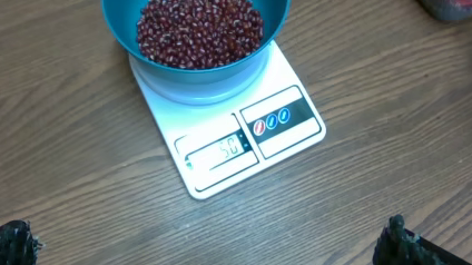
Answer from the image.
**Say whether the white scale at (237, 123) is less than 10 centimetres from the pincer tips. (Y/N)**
N.

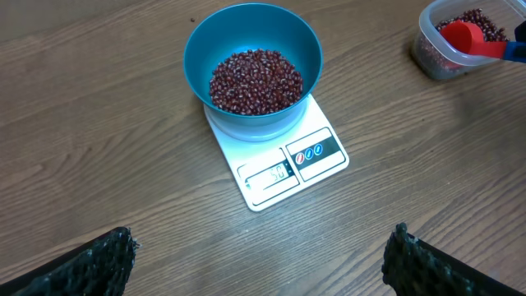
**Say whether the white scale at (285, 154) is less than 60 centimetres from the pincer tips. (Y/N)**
Y.

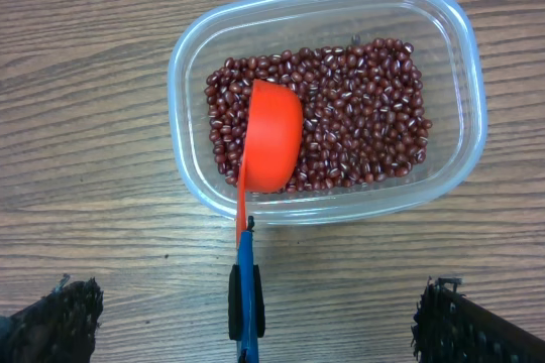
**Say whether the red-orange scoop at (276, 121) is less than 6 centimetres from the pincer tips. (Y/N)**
N.

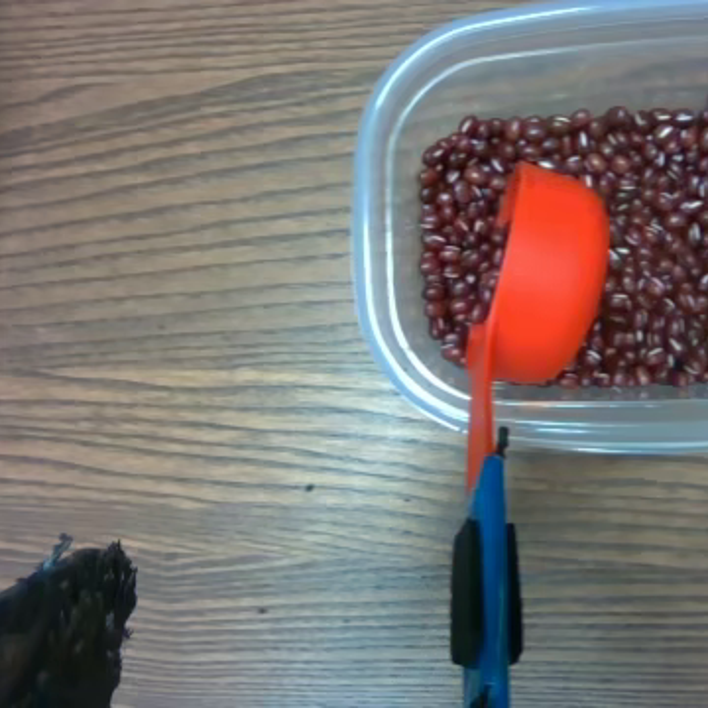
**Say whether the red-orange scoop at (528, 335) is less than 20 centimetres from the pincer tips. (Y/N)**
Y.

